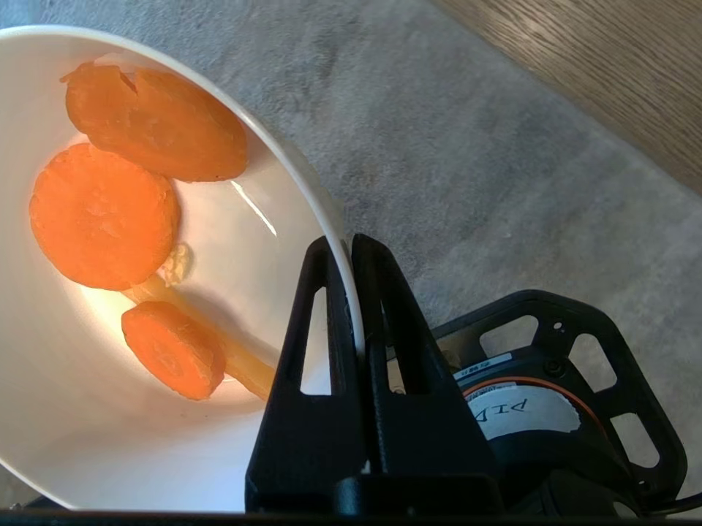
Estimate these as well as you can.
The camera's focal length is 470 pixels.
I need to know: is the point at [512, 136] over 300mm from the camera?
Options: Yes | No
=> Yes
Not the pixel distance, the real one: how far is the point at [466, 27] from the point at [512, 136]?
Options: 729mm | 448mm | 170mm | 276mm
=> 170mm
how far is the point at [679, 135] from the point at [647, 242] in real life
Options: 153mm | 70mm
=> 153mm
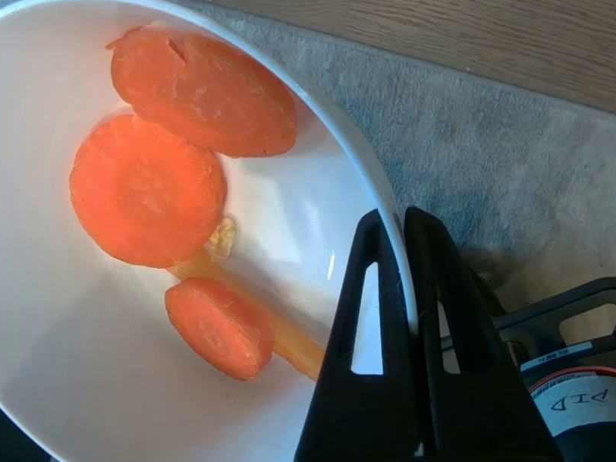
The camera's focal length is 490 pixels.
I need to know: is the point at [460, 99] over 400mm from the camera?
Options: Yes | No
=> Yes
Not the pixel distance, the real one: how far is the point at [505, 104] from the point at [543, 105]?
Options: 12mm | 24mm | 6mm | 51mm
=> 51mm
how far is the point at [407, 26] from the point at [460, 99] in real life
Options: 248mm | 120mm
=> 120mm
